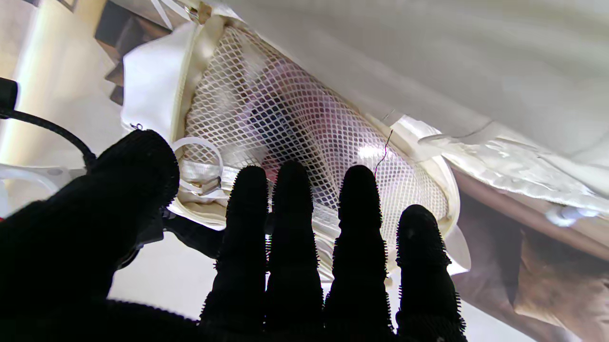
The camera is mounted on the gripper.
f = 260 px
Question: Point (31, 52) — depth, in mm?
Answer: 710 millimetres

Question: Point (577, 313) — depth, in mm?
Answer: 470 millimetres

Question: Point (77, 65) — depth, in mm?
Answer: 748 millimetres

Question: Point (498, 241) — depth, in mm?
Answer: 499 millimetres

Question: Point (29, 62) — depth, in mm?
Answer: 720 millimetres

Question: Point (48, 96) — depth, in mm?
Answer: 758 millimetres

